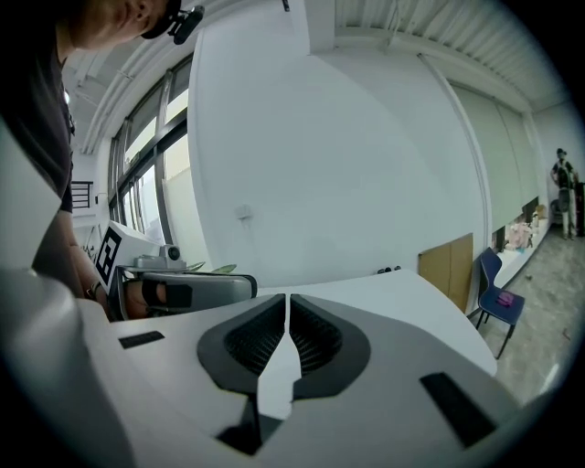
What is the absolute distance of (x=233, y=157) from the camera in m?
0.85

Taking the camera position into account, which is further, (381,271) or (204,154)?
(204,154)

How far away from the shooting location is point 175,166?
137.0 centimetres

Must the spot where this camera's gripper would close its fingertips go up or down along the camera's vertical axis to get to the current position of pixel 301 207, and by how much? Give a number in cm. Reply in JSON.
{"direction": "up", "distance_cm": 17.8}

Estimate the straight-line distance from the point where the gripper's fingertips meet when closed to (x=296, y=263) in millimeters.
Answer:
776

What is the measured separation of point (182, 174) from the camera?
4.446 feet

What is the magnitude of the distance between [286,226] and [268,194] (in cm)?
23.0

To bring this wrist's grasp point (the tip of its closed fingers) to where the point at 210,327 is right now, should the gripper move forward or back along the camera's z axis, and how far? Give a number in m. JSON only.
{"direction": "back", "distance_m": 0.055}

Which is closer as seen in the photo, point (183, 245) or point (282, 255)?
point (282, 255)

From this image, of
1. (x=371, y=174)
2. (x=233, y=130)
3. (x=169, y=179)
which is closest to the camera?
(x=371, y=174)

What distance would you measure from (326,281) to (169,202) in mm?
2011

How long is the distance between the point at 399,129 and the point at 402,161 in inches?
9.03

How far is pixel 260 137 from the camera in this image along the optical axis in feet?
2.62

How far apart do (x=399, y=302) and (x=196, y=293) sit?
606mm

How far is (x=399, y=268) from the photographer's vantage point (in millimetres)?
700

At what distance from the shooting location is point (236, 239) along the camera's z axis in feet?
3.01

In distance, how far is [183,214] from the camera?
1.41 metres

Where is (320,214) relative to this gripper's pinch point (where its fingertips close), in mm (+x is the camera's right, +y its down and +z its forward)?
(194, -139, 689)

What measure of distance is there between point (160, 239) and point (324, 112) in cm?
232.5

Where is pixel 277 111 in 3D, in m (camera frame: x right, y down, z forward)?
(-0.075, -0.790, 0.756)

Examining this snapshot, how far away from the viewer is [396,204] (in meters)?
0.70

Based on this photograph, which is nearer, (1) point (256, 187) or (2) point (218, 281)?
(2) point (218, 281)

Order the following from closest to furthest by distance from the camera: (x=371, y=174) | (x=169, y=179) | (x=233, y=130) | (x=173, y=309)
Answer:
1. (x=173, y=309)
2. (x=371, y=174)
3. (x=233, y=130)
4. (x=169, y=179)

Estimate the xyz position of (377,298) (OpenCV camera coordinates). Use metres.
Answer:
(0.350, 0.276, 0.457)

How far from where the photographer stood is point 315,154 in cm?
75.5

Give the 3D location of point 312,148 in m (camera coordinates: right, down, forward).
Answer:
(0.142, -0.483, 0.754)

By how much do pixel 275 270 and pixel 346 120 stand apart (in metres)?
1.07
